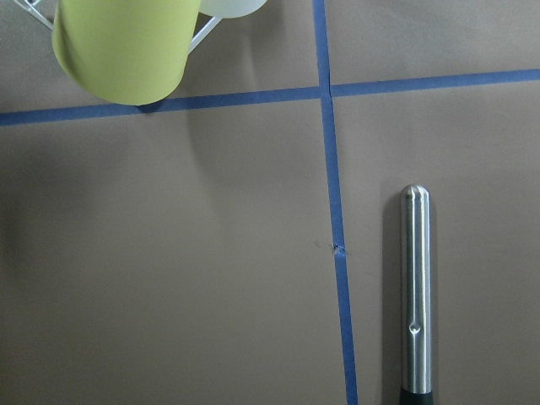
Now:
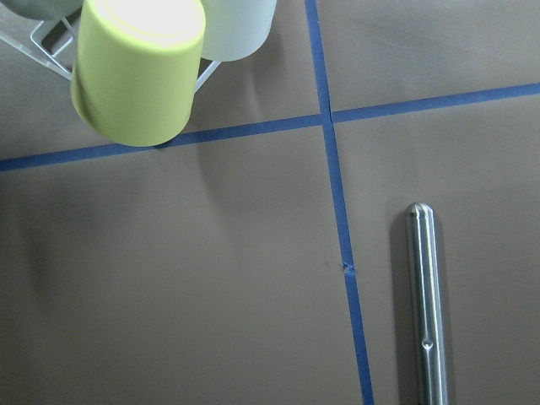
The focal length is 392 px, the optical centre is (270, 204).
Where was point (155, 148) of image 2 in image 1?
[142, 111]
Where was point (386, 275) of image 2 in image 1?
[376, 257]
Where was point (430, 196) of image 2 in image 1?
[426, 178]
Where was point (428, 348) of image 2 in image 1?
[415, 332]
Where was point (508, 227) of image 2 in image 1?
[501, 214]
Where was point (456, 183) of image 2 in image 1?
[453, 167]
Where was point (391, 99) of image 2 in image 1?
[392, 76]
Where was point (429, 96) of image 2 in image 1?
[432, 75]
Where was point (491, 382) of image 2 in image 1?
[474, 368]
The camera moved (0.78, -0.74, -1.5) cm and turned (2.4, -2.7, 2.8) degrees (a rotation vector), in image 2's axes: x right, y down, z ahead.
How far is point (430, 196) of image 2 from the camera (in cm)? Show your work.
Match in image 1: (426, 178)
Lens distortion: small
Without the rotation = (426, 178) rotated by (-2.4, 2.7, -2.8) degrees = (446, 186)
Parallax in x = 446 − 430 = 16 px
Pixels from centre = 446 − 270 = 176 px
Depth = (focal length × move right − pixels from centre × move ahead) / parallax = (392 × 0.78 − 176 × (-1.5)) / 16 = (305.76 − (-264)) / 16 = 569.76 / 16 = 35.6 cm
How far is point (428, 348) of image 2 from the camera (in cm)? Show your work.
Match in image 1: (415, 332)
Lens distortion: small
Without the rotation = (415, 332) rotated by (-2.4, 2.7, -2.8) degrees = (445, 345)
Parallax in x = 445 − 428 = 17 px
Pixels from centre = 445 − 270 = 175 px
Depth = (focal length × move right − pixels from centre × move ahead) / parallax = (392 × 0.78 − 175 × (-1.5)) / 17 = (305.76 − (-262.5)) / 17 = 568.26 / 17 = 33.4 cm
